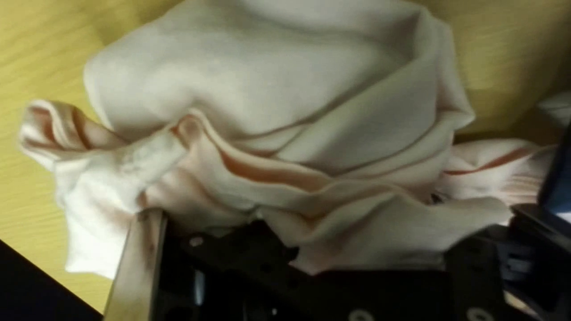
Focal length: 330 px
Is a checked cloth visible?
Nope

